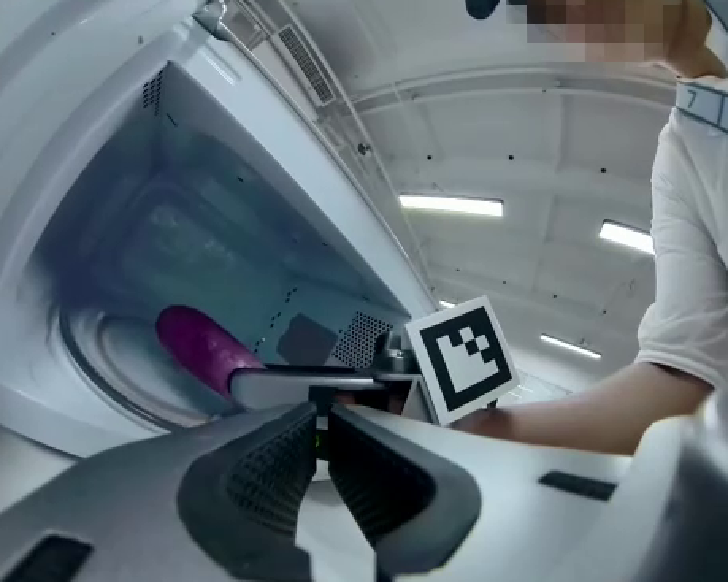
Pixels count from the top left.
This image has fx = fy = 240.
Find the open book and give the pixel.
no open book in this image
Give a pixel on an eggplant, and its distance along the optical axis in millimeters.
(203, 341), 157 mm
